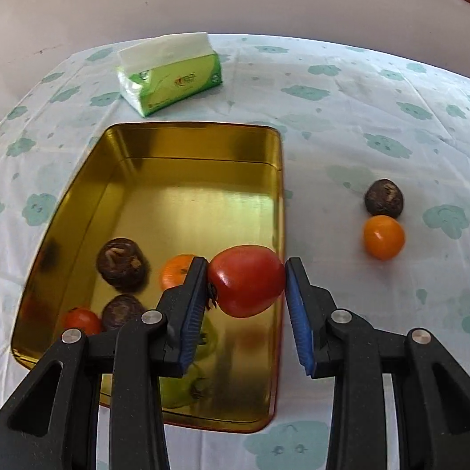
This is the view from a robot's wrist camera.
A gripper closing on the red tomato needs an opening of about 30 mm.
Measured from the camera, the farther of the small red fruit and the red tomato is the small red fruit.
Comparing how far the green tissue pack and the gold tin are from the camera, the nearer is the gold tin.
